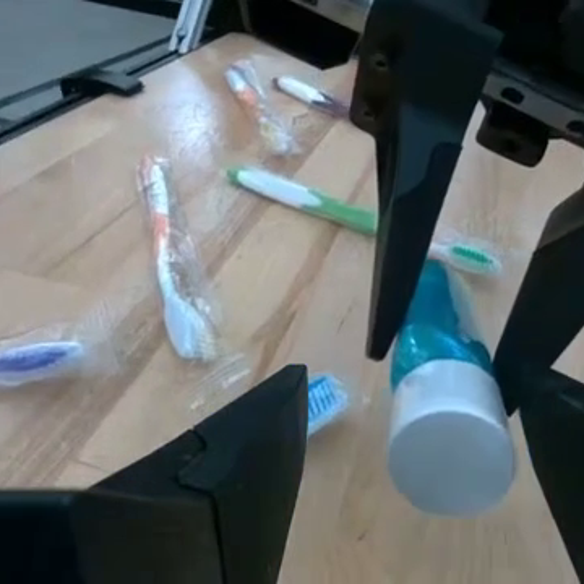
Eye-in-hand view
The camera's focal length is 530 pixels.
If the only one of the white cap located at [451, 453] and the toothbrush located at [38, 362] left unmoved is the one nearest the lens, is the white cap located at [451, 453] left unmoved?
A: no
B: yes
B

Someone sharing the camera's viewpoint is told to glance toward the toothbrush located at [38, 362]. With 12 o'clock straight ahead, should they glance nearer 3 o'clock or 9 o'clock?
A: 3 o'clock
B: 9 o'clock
B

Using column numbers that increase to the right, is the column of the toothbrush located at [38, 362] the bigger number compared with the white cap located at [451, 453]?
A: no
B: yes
A

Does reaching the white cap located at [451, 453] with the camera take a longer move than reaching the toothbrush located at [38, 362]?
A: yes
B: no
B

